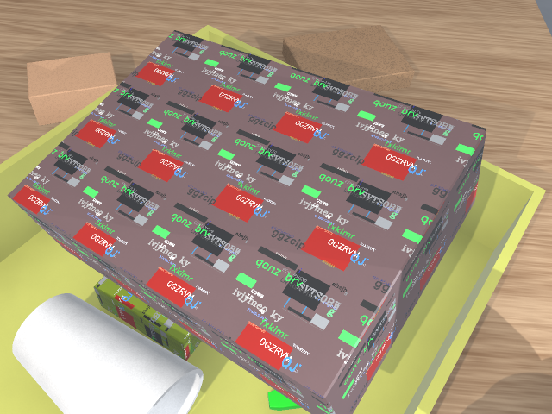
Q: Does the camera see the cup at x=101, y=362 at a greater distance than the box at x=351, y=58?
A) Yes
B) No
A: B)
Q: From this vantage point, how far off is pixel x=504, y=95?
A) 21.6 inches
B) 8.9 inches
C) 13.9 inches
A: A)
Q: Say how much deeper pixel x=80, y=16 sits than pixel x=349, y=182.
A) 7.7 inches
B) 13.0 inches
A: B)
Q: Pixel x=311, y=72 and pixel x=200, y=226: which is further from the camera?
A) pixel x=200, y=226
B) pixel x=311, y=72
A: B)
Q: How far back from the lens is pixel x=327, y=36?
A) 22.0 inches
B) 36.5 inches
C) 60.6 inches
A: A)
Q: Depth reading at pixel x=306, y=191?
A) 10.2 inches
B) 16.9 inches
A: A)
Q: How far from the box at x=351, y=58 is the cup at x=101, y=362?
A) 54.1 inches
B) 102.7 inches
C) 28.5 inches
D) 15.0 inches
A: D)
